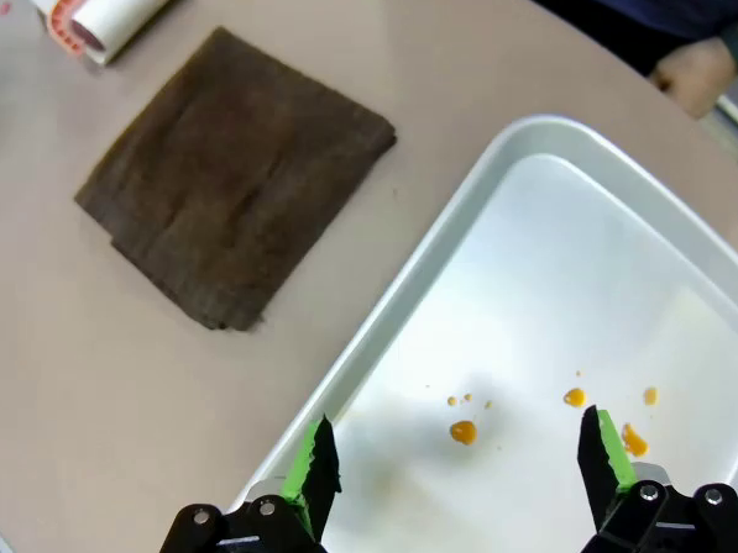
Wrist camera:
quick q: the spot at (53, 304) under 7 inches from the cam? no
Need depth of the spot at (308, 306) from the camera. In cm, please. 25.0 centimeters
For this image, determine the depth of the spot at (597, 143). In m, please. 0.242 meters
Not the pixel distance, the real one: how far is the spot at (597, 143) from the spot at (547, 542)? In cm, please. 24.1 centimeters
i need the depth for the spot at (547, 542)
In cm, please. 21.9 centimeters
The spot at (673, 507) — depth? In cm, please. 7.4 centimeters
